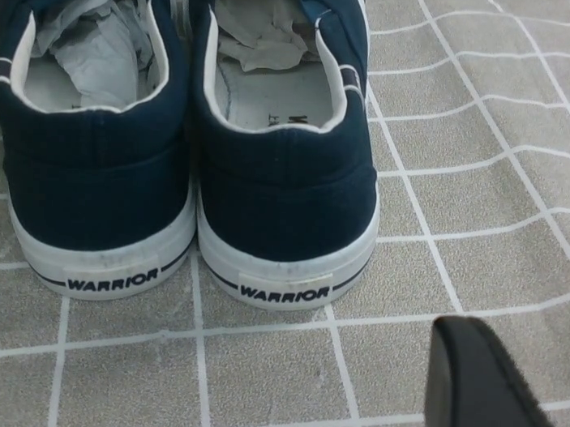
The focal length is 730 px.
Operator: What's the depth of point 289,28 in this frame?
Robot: 304 mm from the camera.
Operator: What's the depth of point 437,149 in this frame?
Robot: 345 mm from the camera.
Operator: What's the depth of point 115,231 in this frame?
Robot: 242 mm from the camera.
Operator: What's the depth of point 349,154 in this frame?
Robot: 235 mm from the camera.
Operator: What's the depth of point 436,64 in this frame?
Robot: 397 mm from the camera.
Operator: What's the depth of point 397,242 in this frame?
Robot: 300 mm from the camera.
